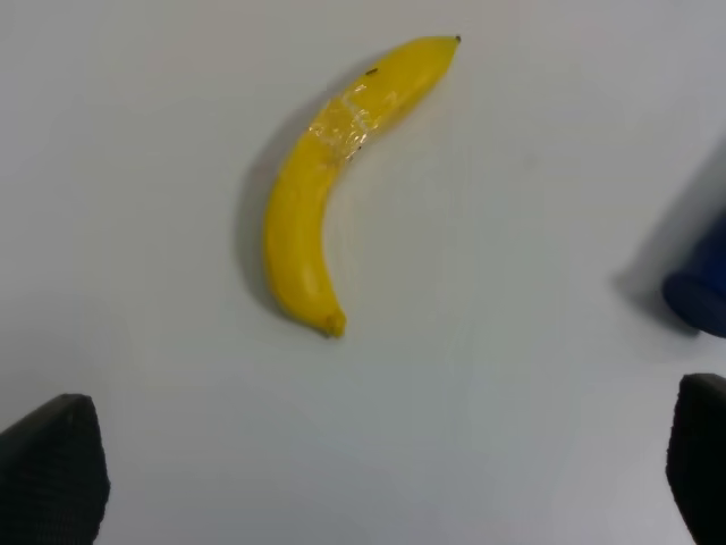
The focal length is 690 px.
Operator: How far off is the blue cap @ x=700, y=290 from whoever took this picture? Give it in m.
Robot: 0.352
Operator: Would you say the banana @ x=329, y=169 is left or right of the gripper?
Robot: left
Operator: how far ahead of the gripper tips is the banana @ x=329, y=169 along its axis
Give it in m.
Robot: 0.253
Operator: Say whether the arm needs to shift left or right to align with the blue cap @ x=700, y=290.
Robot: right
